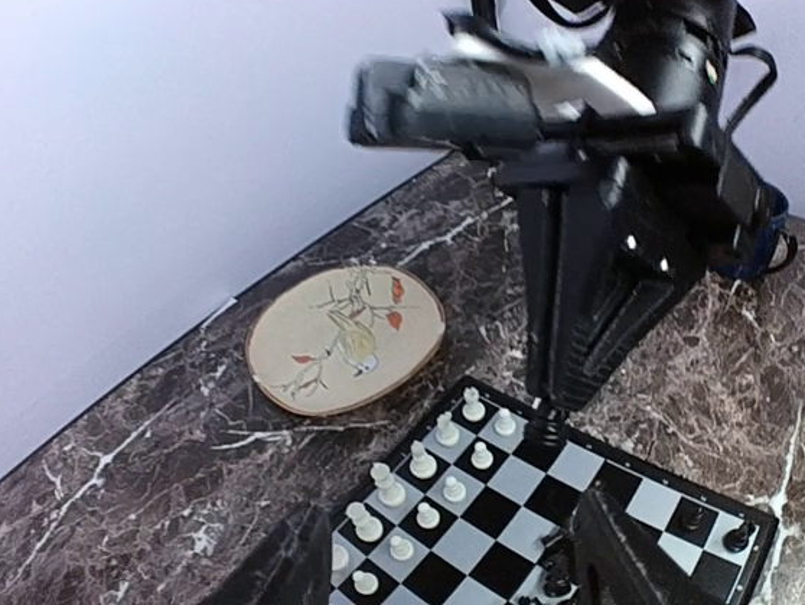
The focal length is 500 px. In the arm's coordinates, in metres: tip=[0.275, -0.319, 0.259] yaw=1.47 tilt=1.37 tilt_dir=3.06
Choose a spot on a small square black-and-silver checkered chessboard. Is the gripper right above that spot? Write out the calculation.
Small square black-and-silver checkered chessboard: pixel (481, 555)
Spot straight below the gripper: below the image
Error right in the image ≈ -0.008 m
Error up in the image ≈ 0.077 m
Image right, in the arm's axes = (cos(yaw), sin(yaw)) = (cos(1.47), sin(1.47)) = (0.101, 0.995)
Image up, in the arm's axes = (-sin(yaw), cos(yaw)) = (-0.995, 0.101)
Move = error right * image right + error up * image up = -0.008 * (0.101, 0.995) + 0.077 * (-0.995, 0.101) = (-0.077, 0.000) m
Goal = tip + move = (0.275, -0.319) + (-0.077, 0.000) = (0.198, -0.319) m
Distance to move = sqrt((-0.077)^2 + 0.000^2) = 0.077 m
Lined up (within 0.02 m)? 0.077 >= 0.02, so no
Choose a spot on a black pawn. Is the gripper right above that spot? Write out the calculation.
Black pawn: pixel (737, 539)
Spot straight below the gripper: below the image
Error right in the image ≈ 0.164 m
Error up in the image ≈ 0.053 m
Image right, in the arm's axes = (cos(yaw), sin(yaw)) = (cos(1.47), sin(1.47)) = (0.101, 0.995)
Image up, in the arm's axes = (-sin(yaw), cos(yaw)) = (-0.995, 0.101)
Move = error right * image right + error up * image up = 0.164 * (0.101, 0.995) + 0.053 * (-0.995, 0.101) = (-0.036, 0.169) m
Goal = tip + move = (0.275, -0.319) + (-0.036, 0.169) = (0.239, -0.150) m
Distance to move = sqrt((-0.036)^2 + 0.169^2) = 0.173 m
Lined up (within 0.02 m)? 0.173 >= 0.02, so no
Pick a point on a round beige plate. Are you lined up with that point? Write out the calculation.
Round beige plate: pixel (354, 331)
Spot straight below the gripper: below the image
Error right in the image ≈ -0.123 m
Error up in the image ≈ 0.311 m
Image right, in the arm's axes = (cos(yaw), sin(yaw)) = (cos(1.47), sin(1.47)) = (0.101, 0.995)
Image up, in the arm's axes = (-sin(yaw), cos(yaw)) = (-0.995, 0.101)
Move = error right * image right + error up * image up = -0.123 * (0.101, 0.995) + 0.311 * (-0.995, 0.101) = (-0.322, -0.091) m
Goal = tip + move = (0.275, -0.319) + (-0.322, -0.091) = (-0.047, -0.410) m
Distance to move = sqrt((-0.322)^2 + (-0.091)^2) = 0.335 m
Lined up (within 0.02 m)? 0.335 >= 0.02, so no
